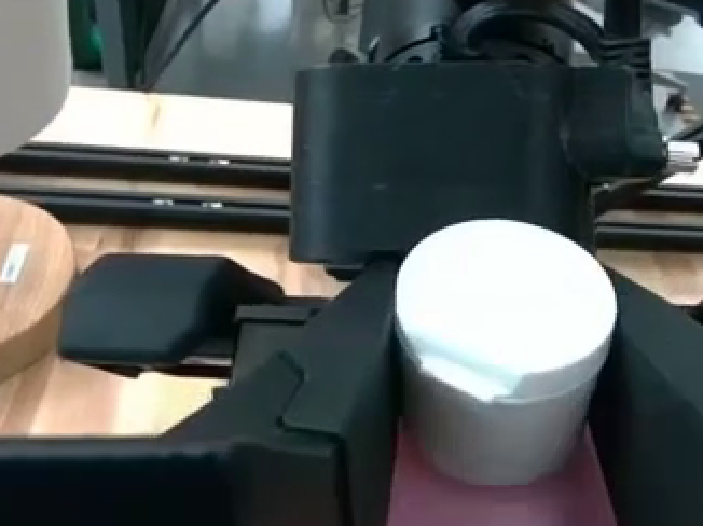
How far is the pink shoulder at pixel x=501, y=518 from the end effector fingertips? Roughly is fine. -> 3 cm from the fingertips.
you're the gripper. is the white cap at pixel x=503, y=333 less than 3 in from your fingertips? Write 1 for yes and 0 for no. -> 1
